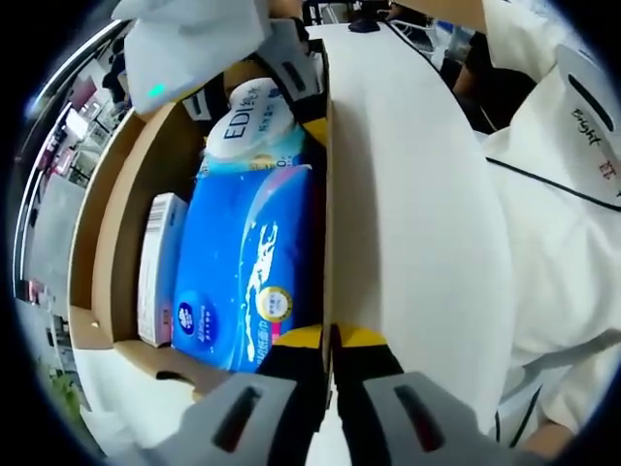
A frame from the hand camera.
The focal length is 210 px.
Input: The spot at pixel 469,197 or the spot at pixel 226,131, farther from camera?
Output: The spot at pixel 469,197.
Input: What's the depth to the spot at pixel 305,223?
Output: Approximately 11.8 cm.
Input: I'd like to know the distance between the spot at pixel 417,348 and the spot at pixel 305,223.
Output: Approximately 12.9 cm.
